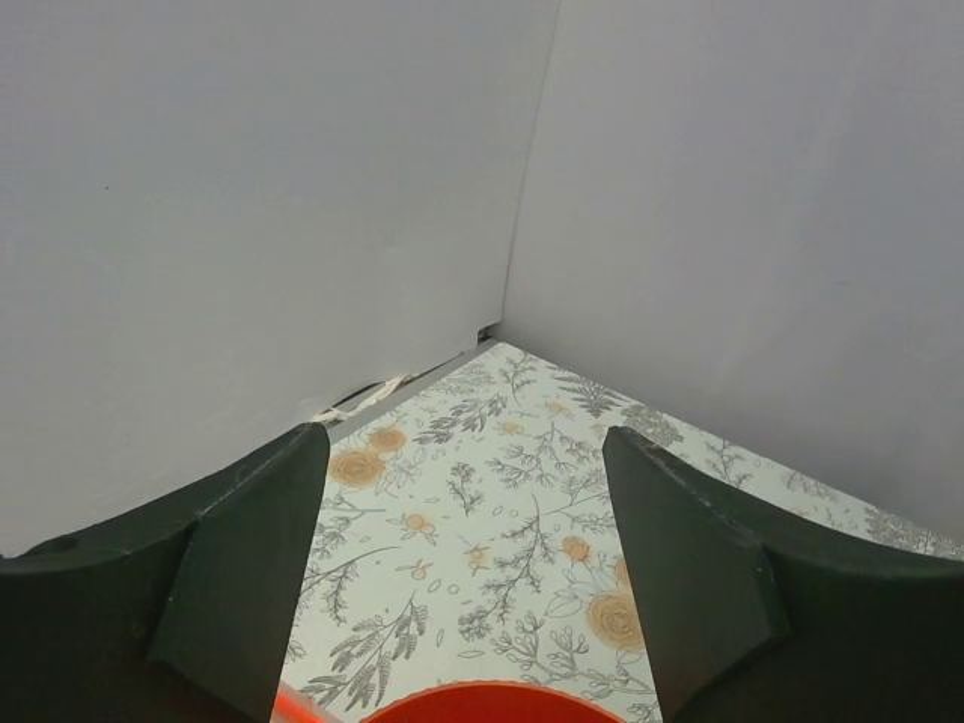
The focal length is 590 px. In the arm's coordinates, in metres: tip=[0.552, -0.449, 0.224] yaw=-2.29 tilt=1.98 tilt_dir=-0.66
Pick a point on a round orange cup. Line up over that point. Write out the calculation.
Round orange cup: pixel (476, 701)
Where the gripper would land: (425, 680)
Gap right in the picture ~ 0.018 m
Gap up in the picture ~ -0.001 m
Picture right, in the arm's axes = (cos(yaw), sin(yaw)) = (cos(-2.29), sin(-2.29)) = (-0.659, -0.752)
Picture up, in the arm's axes = (-sin(yaw), cos(yaw)) = (0.752, -0.659)
Move = gap right * picture right + gap up * picture up = 0.018 * (-0.659, -0.752) + (-0.001) * (0.752, -0.659) = (-0.013, -0.013) m
New position = tip + move = (0.552, -0.449) + (-0.013, -0.013) = (0.539, -0.462) m
Length of the move = sqrt((-0.013)**2 + (-0.013)**2) = 0.018 m
Lined up before the move (within 0.02 m)? 0.018 < 0.02, so yes
